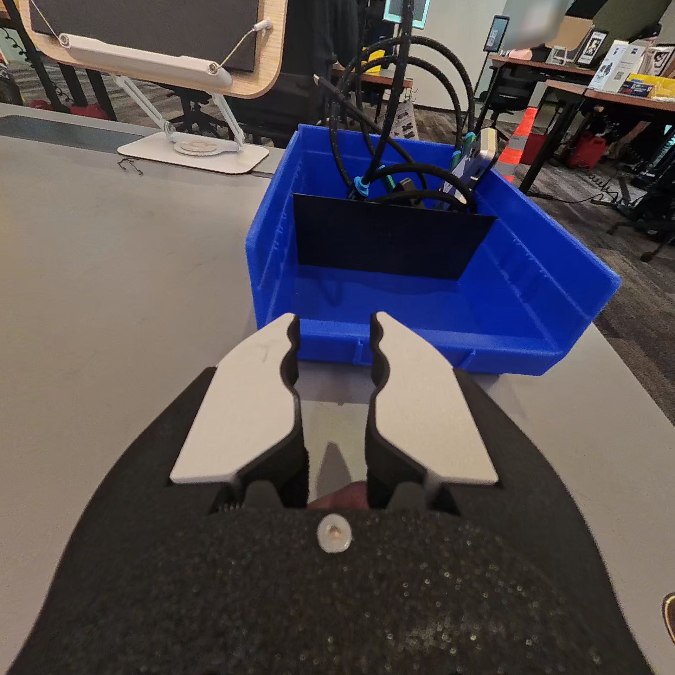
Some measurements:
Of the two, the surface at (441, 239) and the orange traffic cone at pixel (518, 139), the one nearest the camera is the surface at (441, 239).
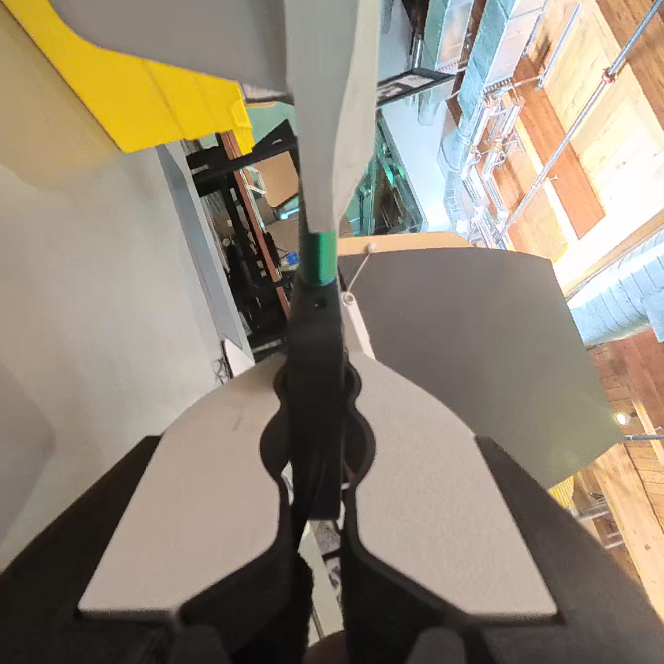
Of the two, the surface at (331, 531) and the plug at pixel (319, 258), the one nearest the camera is the plug at pixel (319, 258).
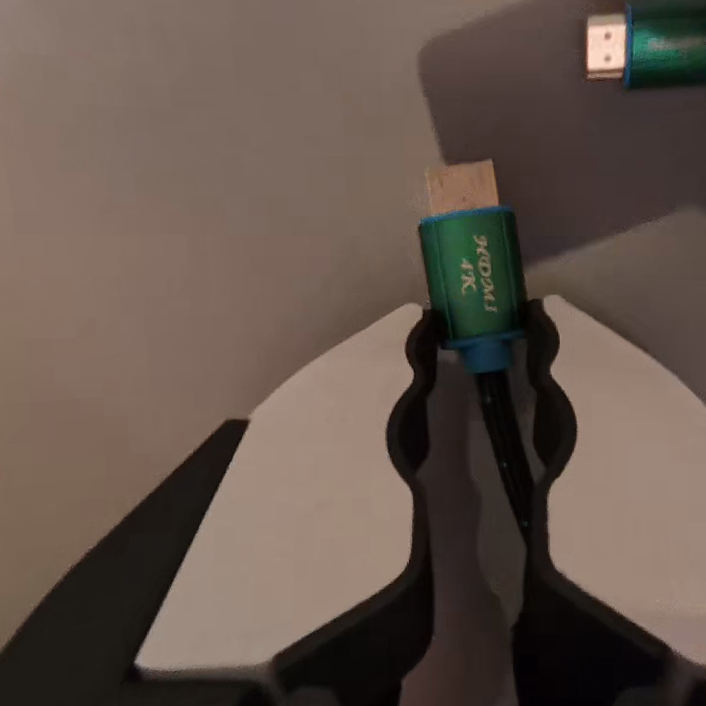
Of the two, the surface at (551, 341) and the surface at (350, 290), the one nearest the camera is the surface at (551, 341).
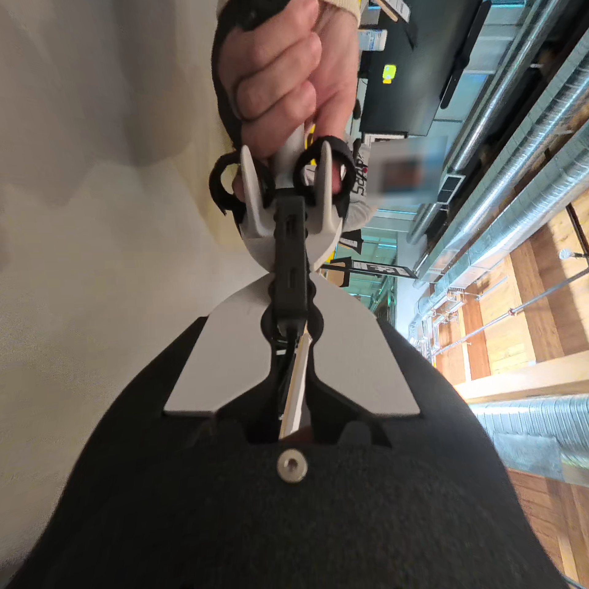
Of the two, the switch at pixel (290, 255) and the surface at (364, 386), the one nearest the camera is the surface at (364, 386).
